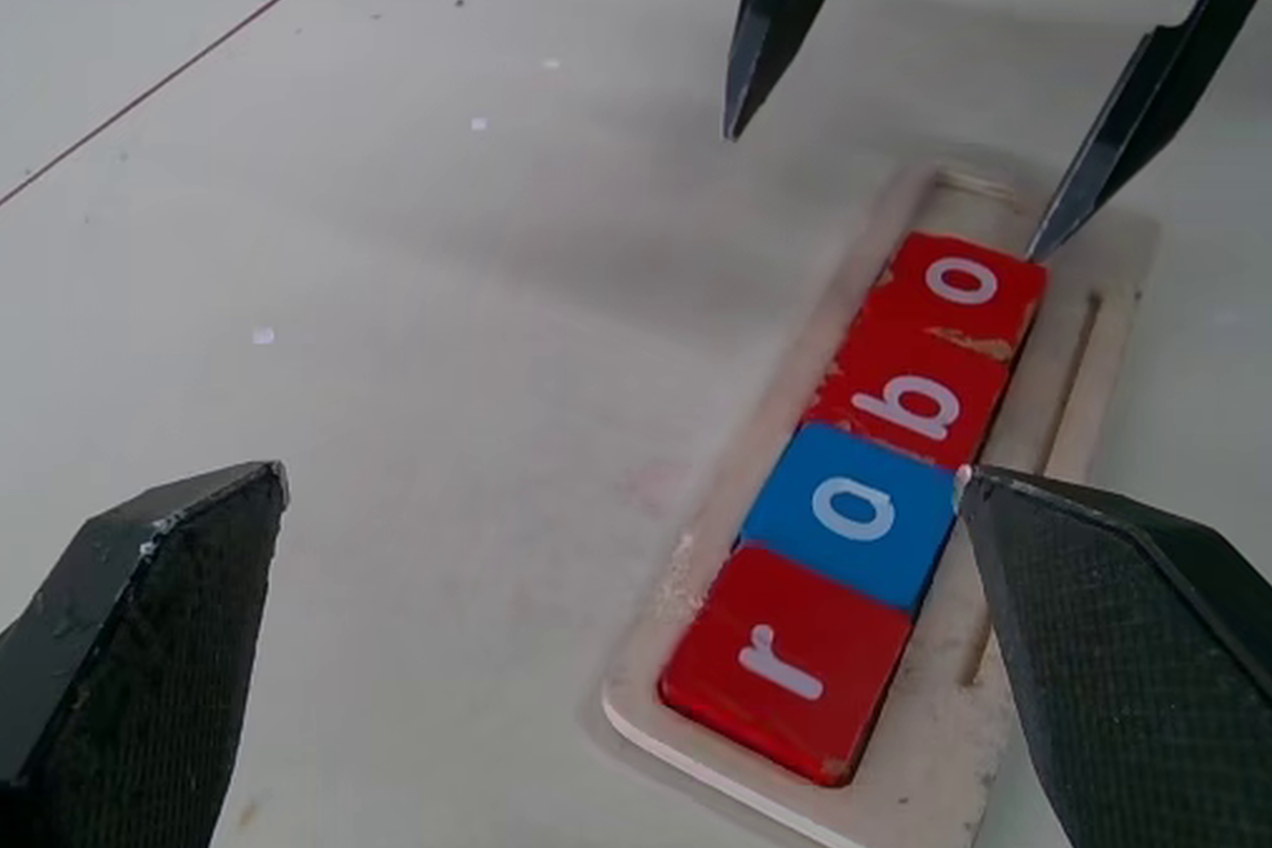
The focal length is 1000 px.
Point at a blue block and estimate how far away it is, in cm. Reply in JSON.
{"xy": [851, 510], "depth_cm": 17.9}
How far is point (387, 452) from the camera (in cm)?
20.7
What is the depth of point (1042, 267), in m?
0.219
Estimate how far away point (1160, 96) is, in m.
0.196
